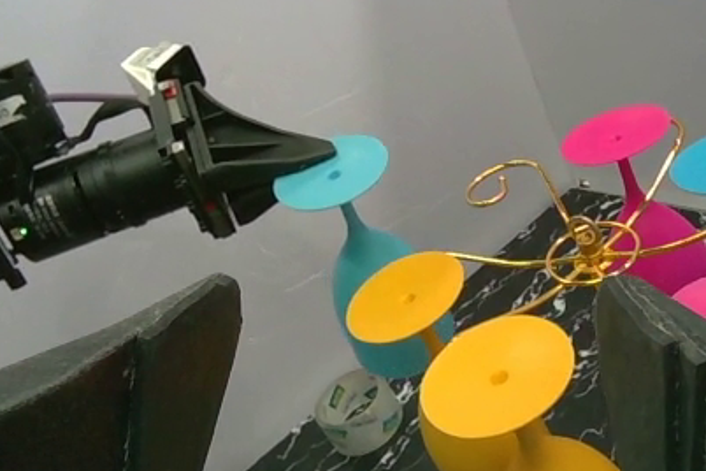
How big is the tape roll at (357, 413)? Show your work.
Real size: about 9.1 cm
Opposite edges: (325, 435), (392, 390)
Apparent size = sqrt((392 - 325)^2 + (435 - 390)^2) = 81 px
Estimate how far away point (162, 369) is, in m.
0.105
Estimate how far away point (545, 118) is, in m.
1.104
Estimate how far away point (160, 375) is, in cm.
10.4
